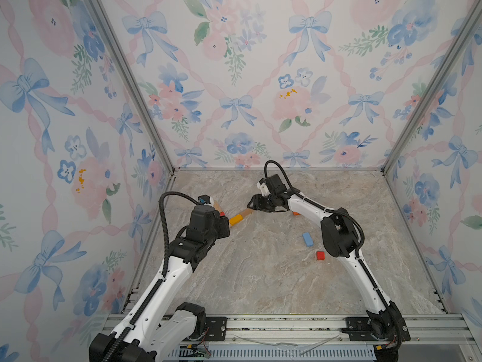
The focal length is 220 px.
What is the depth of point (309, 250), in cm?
94.5
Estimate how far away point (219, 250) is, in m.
0.940
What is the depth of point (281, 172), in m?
0.857
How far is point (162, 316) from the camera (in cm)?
46.2
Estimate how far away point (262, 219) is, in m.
1.037
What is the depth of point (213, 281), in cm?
86.0
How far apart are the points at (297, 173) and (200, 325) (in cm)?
82.6
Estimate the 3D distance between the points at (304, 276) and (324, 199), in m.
0.398
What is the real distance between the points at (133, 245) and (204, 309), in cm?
45.6
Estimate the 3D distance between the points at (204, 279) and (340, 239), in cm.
53.8
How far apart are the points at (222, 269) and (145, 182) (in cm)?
53.6
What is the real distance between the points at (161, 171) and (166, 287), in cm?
85.7
